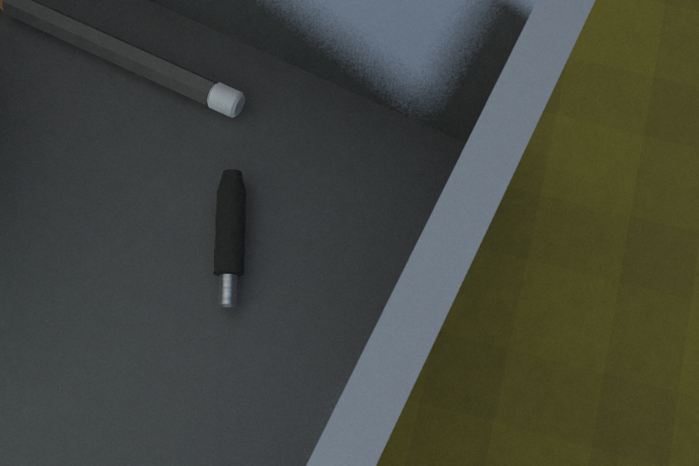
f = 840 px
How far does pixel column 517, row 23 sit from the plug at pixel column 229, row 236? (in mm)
106
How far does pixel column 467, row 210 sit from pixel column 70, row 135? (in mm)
175
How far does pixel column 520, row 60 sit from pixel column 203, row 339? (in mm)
142
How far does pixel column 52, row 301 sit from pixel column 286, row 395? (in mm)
78
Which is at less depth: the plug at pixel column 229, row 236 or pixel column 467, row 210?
pixel column 467, row 210
